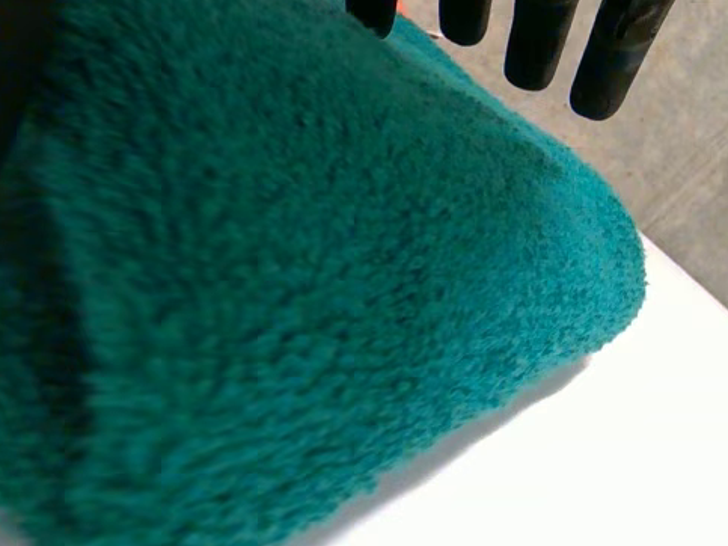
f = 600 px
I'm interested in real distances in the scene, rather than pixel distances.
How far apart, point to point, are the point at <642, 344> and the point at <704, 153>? 40.5 cm.
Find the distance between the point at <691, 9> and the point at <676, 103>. 9.5 cm.
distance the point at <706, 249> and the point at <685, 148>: 10.6 cm.
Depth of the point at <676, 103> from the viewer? 61.4 cm.
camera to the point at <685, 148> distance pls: 61.0 cm.
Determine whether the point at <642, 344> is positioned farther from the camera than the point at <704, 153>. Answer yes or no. No.
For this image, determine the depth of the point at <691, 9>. 60.3 cm.
